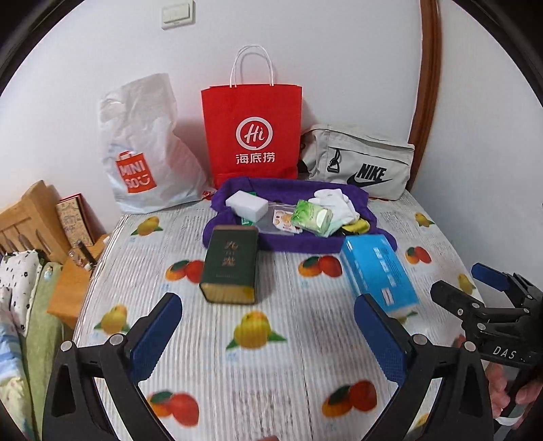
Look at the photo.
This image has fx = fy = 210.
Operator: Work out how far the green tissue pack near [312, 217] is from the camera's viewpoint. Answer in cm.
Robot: 40.6 centimetres or so.
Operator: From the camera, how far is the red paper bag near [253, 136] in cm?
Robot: About 45.0 centimetres.
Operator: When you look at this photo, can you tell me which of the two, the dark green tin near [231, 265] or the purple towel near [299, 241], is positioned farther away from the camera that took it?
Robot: The purple towel is further.
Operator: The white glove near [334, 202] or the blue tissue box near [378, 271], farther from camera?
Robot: The white glove is the farther one.
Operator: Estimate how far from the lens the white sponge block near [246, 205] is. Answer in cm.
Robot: 42.8 centimetres, roughly.
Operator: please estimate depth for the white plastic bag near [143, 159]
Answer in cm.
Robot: Approximately 35.0 centimetres.
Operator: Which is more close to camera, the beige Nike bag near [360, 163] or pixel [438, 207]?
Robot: It's the beige Nike bag near [360, 163].
